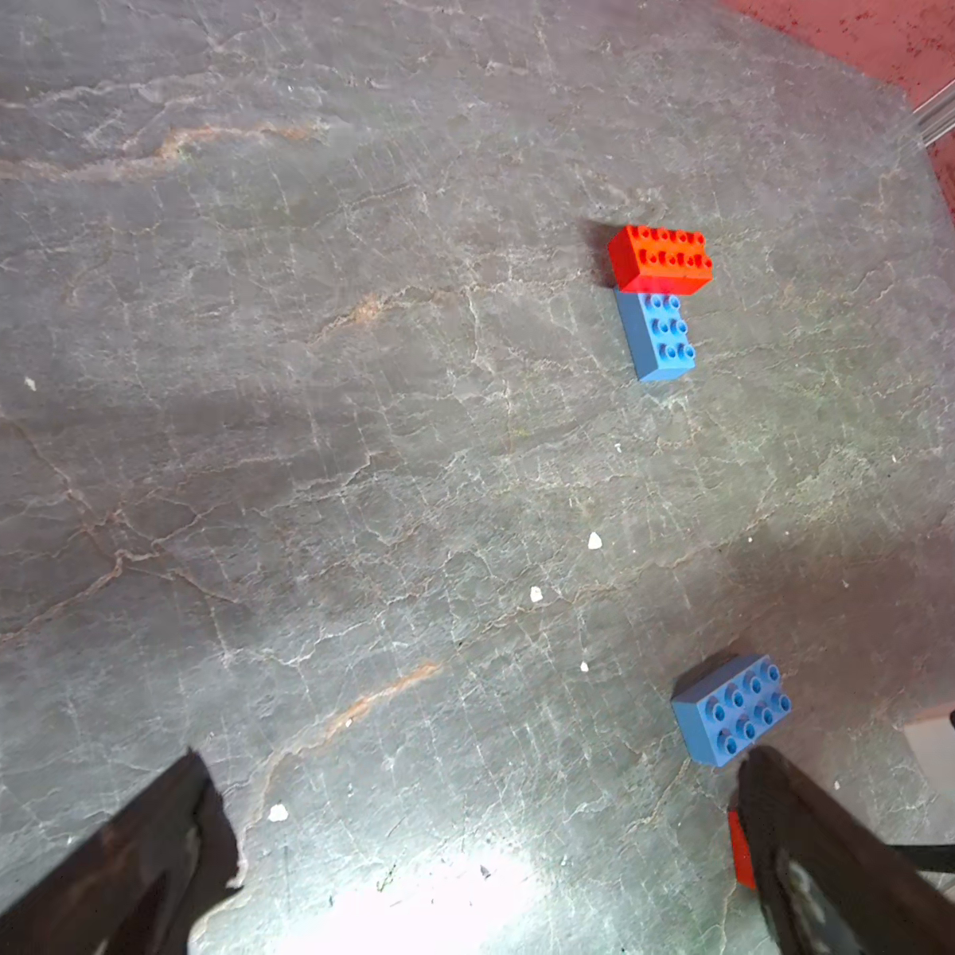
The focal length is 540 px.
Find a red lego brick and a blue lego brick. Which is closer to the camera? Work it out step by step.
Red lego brick: at (660, 260), depth ~ 32.4 cm
Blue lego brick: at (734, 704), depth ~ 28.3 cm
Comparison: 28.3 < 32.4
Answer: blue lego brick
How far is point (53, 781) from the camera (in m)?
0.181
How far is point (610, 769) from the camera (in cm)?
27.0
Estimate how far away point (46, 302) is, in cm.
21.6
